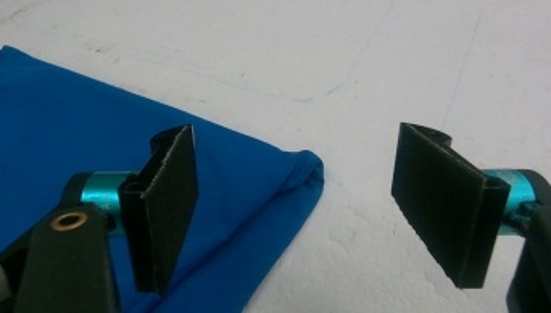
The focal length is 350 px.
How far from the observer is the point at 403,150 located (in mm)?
104

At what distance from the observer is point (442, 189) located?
8.6 centimetres

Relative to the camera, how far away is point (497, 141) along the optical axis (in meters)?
0.21

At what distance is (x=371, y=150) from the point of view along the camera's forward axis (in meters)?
0.21

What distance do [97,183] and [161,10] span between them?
0.34 metres

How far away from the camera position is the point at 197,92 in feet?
0.87

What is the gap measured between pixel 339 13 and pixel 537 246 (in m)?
0.29

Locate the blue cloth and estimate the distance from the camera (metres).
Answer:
(24,134), 0.251 metres

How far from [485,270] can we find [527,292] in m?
0.01

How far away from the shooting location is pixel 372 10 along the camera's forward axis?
0.32 meters

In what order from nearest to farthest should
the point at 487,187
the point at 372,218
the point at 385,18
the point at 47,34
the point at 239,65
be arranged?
the point at 487,187
the point at 372,218
the point at 239,65
the point at 385,18
the point at 47,34

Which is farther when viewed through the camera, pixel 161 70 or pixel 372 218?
pixel 161 70

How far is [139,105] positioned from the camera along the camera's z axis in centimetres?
25.3

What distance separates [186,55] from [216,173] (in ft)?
0.48

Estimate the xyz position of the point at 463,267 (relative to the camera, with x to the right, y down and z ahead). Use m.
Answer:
(0.042, 0.025, 0.080)

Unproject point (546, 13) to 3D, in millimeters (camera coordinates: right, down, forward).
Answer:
(215, -113, 284)

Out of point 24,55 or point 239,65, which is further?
point 24,55

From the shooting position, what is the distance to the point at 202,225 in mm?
180
